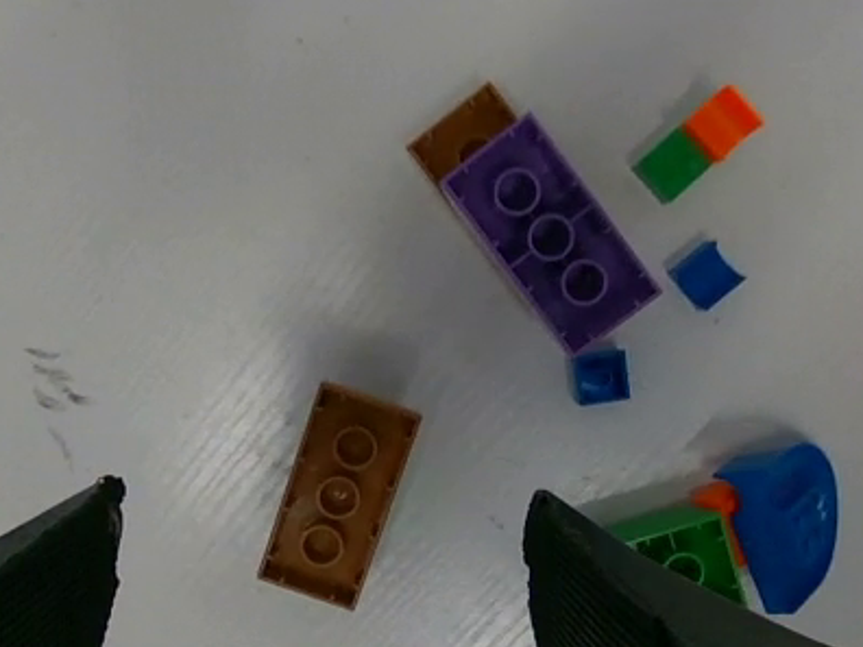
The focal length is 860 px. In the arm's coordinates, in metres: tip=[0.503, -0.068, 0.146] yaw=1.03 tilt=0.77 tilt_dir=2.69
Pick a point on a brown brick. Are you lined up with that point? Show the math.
Brown brick: pixel (343, 495)
Going straight down, the gripper lands at: (367, 421)
Gap right in the picture ~ -0.007 m
Gap up in the picture ~ -0.023 m
Picture right, in the arm's axes = (cos(yaw), sin(yaw)) = (cos(1.03), sin(1.03)) = (0.515, 0.857)
Picture up, in the arm's axes = (-sin(yaw), cos(yaw)) = (-0.857, 0.515)
Move = gap right * picture right + gap up * picture up = -0.007 * (0.515, 0.857) + (-0.023) * (-0.857, 0.515) = (0.016, -0.018) m
Goal = tip + move = (0.503, -0.068) + (0.016, -0.018) = (0.519, -0.086) m
Length of the move = sqrt(0.016**2 + (-0.018)**2) = 0.024 m
Lined up (within 0.02 m)? 0.024 >= 0.02, so no
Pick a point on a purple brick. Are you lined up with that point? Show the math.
Purple brick: pixel (550, 232)
Going straight down, the gripper lands at: (367, 421)
Gap right in the picture ~ 0.052 m
Gap up in the picture ~ 0.056 m
Picture right, in the arm's axes = (cos(yaw), sin(yaw)) = (cos(1.03), sin(1.03)) = (0.515, 0.857)
Picture up, in the arm's axes = (-sin(yaw), cos(yaw)) = (-0.857, 0.515)
Move = gap right * picture right + gap up * picture up = 0.052 * (0.515, 0.857) + 0.056 * (-0.857, 0.515) = (-0.021, 0.073) m
Goal = tip + move = (0.503, -0.068) + (-0.021, 0.073) = (0.482, 0.005) m
Length of the move = sqrt((-0.021)**2 + 0.073**2) = 0.076 m
Lined up (within 0.02 m)? 0.076 >= 0.02, so no
